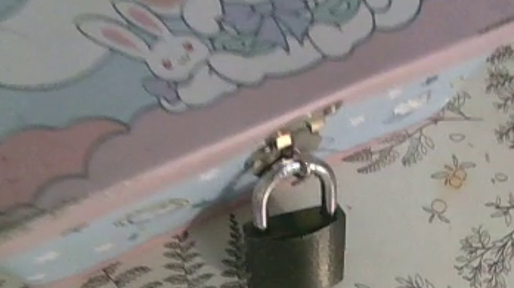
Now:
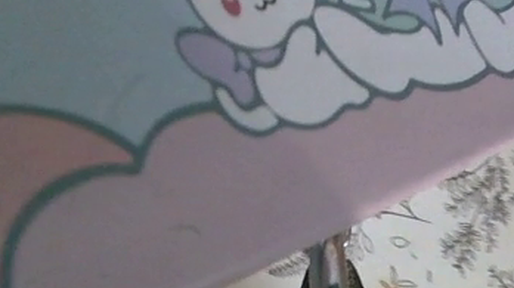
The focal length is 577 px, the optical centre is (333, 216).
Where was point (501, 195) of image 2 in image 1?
out of view
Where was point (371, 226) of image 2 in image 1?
[430, 130]
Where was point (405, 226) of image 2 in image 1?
[459, 126]
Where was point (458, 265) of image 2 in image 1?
out of view
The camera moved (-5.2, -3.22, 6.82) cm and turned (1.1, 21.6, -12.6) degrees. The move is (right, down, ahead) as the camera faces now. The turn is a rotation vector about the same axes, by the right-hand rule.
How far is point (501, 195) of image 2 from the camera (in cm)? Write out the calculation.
Match in image 1: out of view, so can't triangulate
Depth by eye ≈ 19.9 cm
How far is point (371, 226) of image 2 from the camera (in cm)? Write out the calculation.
Match in image 1: (430, 130)
Lens distortion: small
Without the rotation = (430, 130) rotated by (-1.1, -21.6, 12.6) degrees = (227, 140)
Shift in x = 227 - 371 = -144 px
Pixels from centre = 227 - 333 = -106 px
Depth = (focal length × move right - pixels from centre × move ahead) / shift = (577 × (-5.2) - (-106) × 6.82) / (-144) = (-3000.4 - (-722.92)) / (-144) = -2277.48 / (-144) = 15.8 cm
